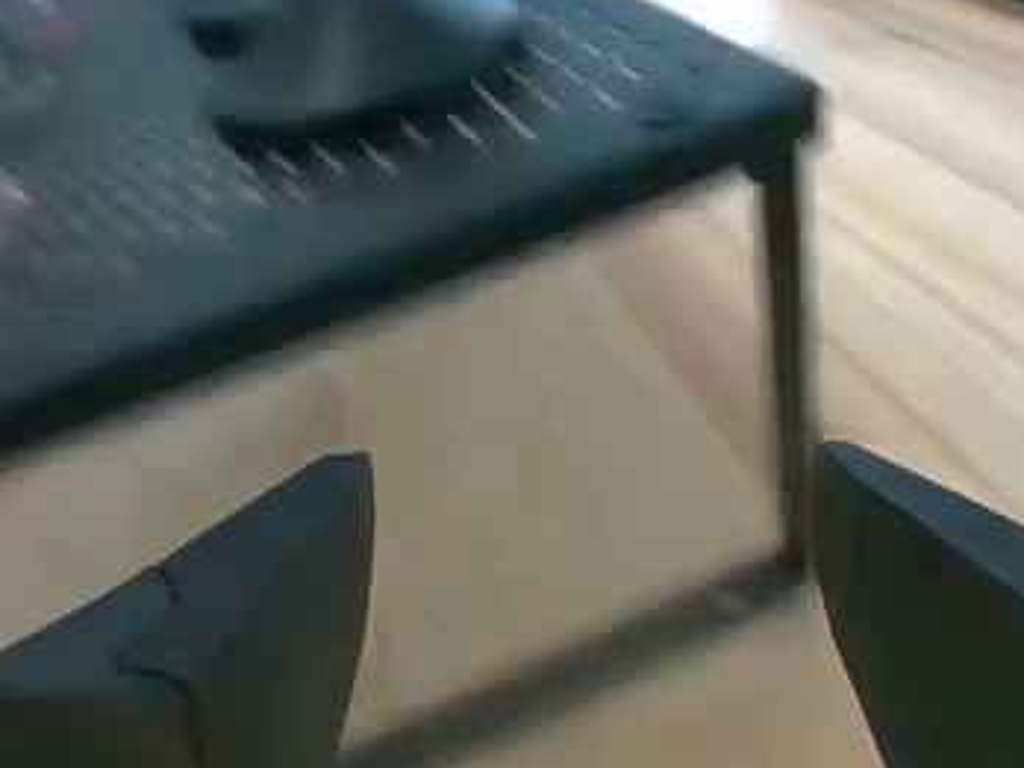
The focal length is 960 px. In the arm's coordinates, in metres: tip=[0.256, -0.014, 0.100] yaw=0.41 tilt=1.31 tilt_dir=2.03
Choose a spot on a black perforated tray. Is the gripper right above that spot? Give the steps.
Black perforated tray: pixel (607, 136)
Spot straight below the gripper: below the picture
Gap right in the picture ≈ 0.008 m
Gap up in the picture ≈ 0.058 m
Picture right, in the arm's axes = (cos(yaw), sin(yaw)) = (cos(0.41), sin(0.41)) = (0.917, 0.399)
Picture up, in the arm's axes = (-sin(yaw), cos(yaw)) = (-0.399, 0.917)
Move = gap right * picture right + gap up * picture up = 0.008 * (0.917, 0.399) + 0.058 * (-0.399, 0.917) = (-0.016, 0.056) m
Goal = tip + move = (0.256, -0.014) + (-0.016, 0.056) = (0.240, 0.042) m
Length of the move = sqrt((-0.016)^2 + 0.056^2) = 0.058 m
Lined up (within 0.02 m)? 0.058 >= 0.02, so no
